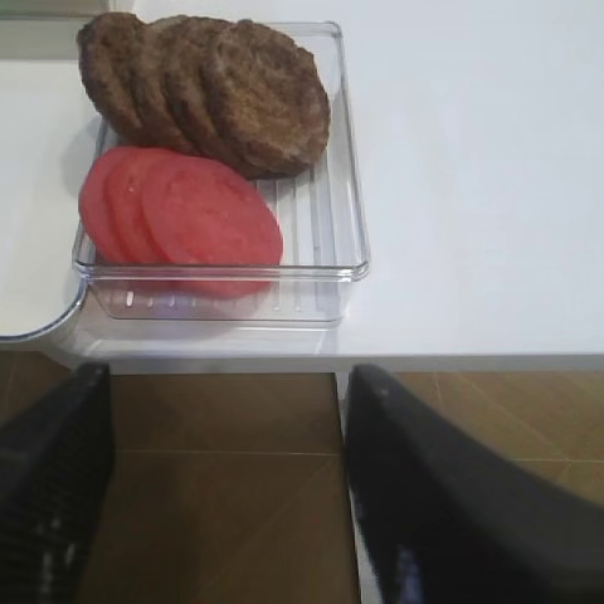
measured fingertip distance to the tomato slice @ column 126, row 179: 7.5 inches
